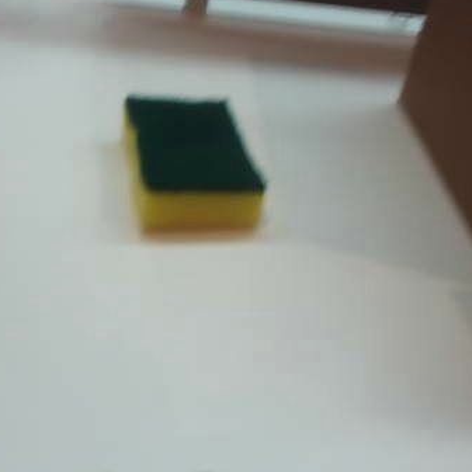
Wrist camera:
Test: the sponge at [197, 180] width greater than 10 cm? no
Estimate how far from the lens the sponge at [197, 180] is. Answer in a sentence. The distance between the lens and the sponge at [197, 180] is 35.0 cm.
